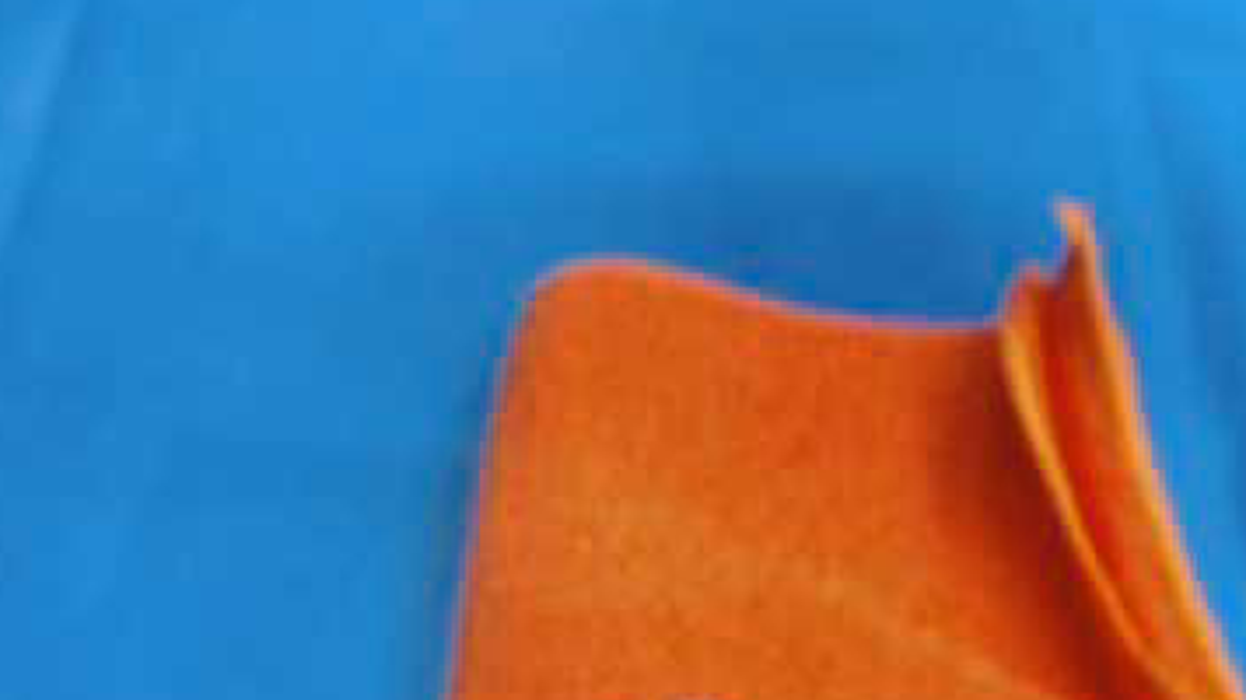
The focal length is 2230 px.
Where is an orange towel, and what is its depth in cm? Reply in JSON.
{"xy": [813, 572], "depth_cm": 44.1}
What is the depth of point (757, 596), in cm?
43.0
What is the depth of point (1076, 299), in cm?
44.9
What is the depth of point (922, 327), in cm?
49.7
